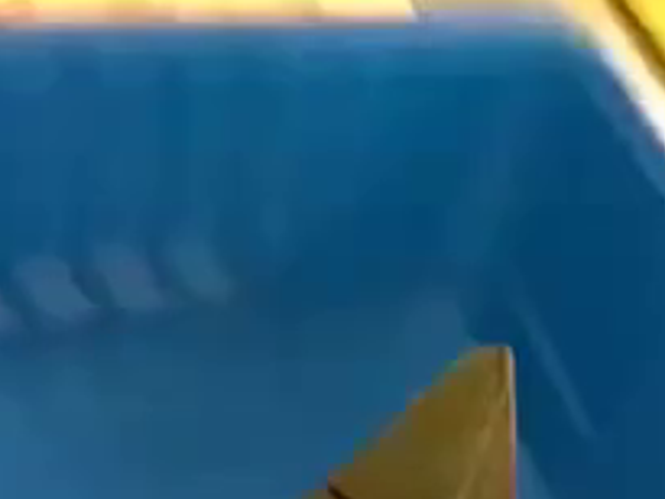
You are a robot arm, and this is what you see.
Operator: Which object lies further away from the lens, point (630, 157) or point (488, 338)?
Robot: point (488, 338)
Operator: how far is the blue bin located at (627, 396) from point (488, 338) in real life
(in centimeters)
Robot: 12.9 cm
Operator: Tell me which of point (397, 452) and point (313, 98) is more distant from the lens.
Robot: point (313, 98)
Operator: For this image, determine the depth of the blue bin located at (627, 396). (in centimeters)
Robot: 44.9 cm
Operator: Point (313, 144) closer than 80 cm to the lens? Answer yes or no.
Robot: yes
Operator: What is the distance between the camera and point (105, 150) in centimeters?
Robot: 45.5 cm
